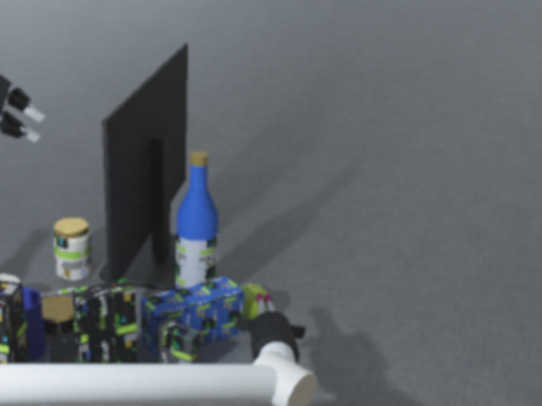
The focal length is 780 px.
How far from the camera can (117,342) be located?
3.906 feet

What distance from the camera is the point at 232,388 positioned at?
994 millimetres

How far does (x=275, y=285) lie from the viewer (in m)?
1.560

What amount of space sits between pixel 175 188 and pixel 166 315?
0.488 metres

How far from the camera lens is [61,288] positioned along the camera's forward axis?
149.2cm

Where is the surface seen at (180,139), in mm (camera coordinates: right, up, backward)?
(-199, 138, -1711)

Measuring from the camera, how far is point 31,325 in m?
1.250

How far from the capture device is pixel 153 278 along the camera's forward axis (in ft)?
5.024

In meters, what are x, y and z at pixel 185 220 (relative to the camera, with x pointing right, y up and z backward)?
(-0.151, -0.031, -1.377)

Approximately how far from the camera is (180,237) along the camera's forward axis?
1.400m

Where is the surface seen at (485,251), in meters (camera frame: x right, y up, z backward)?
(0.466, -0.107, -1.751)

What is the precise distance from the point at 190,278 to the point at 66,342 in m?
0.251

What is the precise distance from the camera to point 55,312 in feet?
4.447

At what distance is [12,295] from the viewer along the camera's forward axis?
1.113 m
